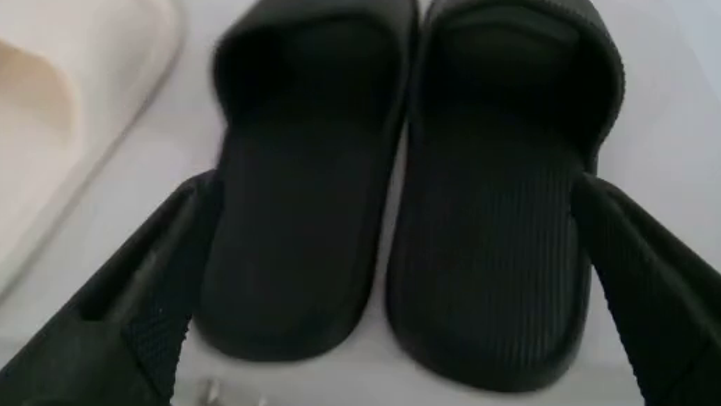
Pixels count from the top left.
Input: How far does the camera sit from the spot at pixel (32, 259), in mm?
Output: Approx. 280 mm.
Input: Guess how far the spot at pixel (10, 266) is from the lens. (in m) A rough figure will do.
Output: Approx. 0.27 m.
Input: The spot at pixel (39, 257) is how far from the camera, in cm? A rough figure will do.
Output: Approx. 28 cm.
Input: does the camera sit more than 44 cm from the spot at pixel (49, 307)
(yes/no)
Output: No.
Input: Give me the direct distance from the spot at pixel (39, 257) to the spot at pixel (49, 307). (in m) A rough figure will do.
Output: Approx. 0.04 m.
